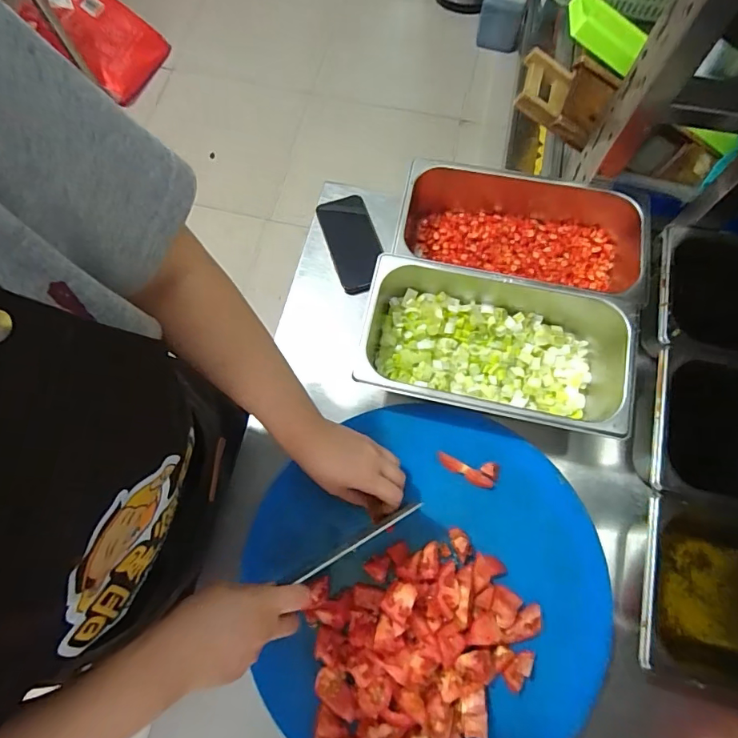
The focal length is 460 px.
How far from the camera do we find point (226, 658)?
0.370 meters

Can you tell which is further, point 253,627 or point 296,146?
point 296,146

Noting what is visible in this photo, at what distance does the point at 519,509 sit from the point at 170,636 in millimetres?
391

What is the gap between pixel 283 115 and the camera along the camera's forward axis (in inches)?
85.61

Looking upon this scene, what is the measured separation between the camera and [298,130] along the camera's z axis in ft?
7.164

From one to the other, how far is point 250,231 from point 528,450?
4.754ft

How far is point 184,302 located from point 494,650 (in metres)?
0.473

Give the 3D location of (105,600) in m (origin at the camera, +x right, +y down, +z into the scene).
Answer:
(-0.192, 0.168, 0.331)

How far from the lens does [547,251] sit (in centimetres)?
65.8

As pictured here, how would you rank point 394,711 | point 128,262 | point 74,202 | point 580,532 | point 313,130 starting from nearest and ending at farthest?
point 74,202, point 128,262, point 394,711, point 580,532, point 313,130

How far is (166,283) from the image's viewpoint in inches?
14.10

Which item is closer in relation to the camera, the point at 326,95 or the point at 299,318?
the point at 299,318

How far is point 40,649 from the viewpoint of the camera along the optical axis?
9.55 inches

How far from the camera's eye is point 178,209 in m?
0.322

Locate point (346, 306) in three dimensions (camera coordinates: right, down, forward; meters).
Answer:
(-0.034, -0.093, 0.674)

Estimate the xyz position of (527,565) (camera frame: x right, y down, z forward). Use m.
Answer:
(0.186, 0.231, 0.536)

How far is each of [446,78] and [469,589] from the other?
194.1 centimetres

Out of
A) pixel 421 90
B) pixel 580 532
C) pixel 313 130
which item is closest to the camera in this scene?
pixel 580 532

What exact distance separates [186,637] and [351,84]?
2.195 metres

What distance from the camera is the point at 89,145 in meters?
0.259

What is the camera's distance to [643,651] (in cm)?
45.0

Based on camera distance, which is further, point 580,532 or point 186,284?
point 580,532

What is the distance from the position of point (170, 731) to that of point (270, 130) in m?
2.325
